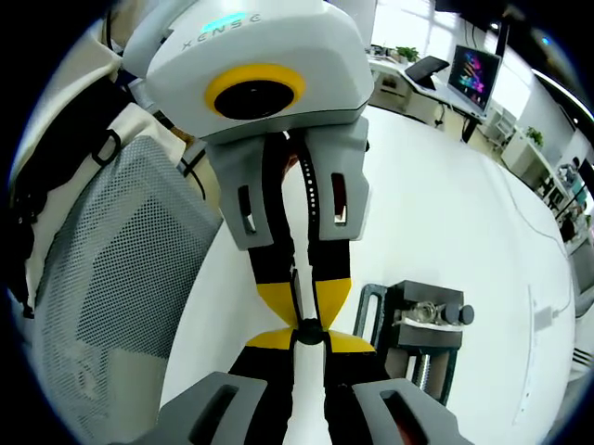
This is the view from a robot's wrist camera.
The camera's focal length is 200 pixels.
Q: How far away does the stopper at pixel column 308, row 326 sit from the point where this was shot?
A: It's 0.117 m away.
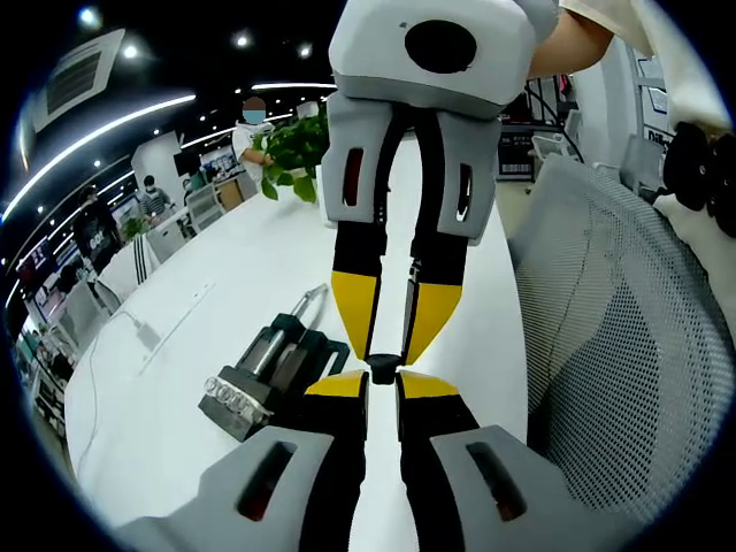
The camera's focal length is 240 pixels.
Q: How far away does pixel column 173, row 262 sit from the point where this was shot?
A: It's 0.721 m away.
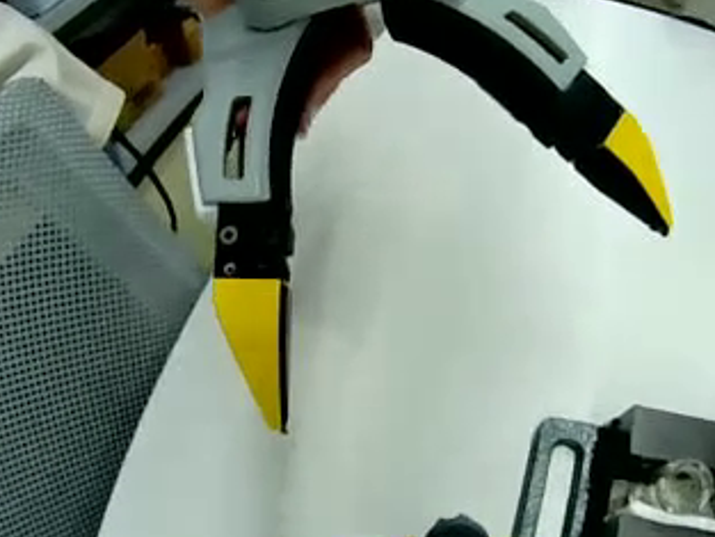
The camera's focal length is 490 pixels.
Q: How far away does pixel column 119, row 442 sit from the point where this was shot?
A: It's 0.237 m away.
